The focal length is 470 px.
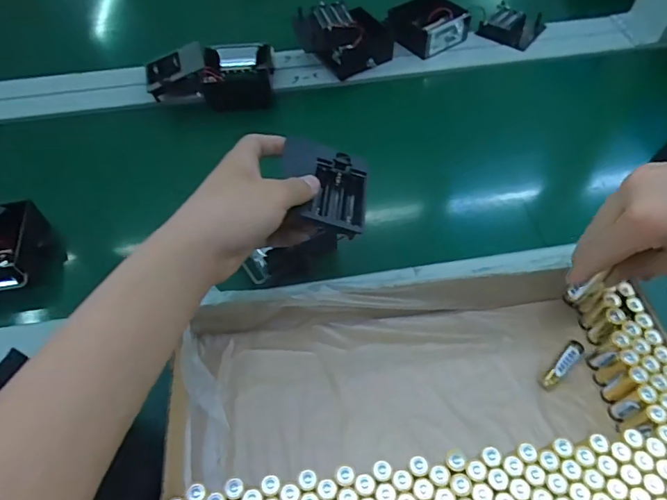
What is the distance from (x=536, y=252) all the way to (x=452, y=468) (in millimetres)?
237

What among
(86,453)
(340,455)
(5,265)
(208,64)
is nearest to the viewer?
(86,453)

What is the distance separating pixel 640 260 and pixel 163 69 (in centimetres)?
60.5

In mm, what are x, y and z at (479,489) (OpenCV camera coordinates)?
(95, 155, 307)

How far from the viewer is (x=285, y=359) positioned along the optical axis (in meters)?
0.404

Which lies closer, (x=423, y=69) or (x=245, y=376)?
(x=245, y=376)

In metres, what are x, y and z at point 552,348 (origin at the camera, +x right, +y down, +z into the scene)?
(0.186, 0.084, 0.402)

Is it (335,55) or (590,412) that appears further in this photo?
(335,55)

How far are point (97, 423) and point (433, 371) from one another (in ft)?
0.817

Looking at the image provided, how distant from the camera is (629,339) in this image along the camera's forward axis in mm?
362

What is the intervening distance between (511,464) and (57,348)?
11.23 inches

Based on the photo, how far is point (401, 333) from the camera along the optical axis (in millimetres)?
405

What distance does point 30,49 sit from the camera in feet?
4.544

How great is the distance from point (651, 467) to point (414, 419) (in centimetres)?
15.8

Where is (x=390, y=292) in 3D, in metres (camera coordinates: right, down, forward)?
(0.047, 0.035, 0.389)

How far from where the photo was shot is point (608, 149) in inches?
35.76

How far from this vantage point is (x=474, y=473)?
0.311 metres

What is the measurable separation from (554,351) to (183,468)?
1.031 ft

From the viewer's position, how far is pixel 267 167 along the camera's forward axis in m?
0.401

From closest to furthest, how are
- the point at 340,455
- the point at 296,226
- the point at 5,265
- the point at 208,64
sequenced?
the point at 340,455, the point at 296,226, the point at 5,265, the point at 208,64

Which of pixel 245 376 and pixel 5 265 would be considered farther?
pixel 5 265

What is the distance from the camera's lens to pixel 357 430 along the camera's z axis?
37.1cm

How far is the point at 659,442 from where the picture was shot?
319 millimetres
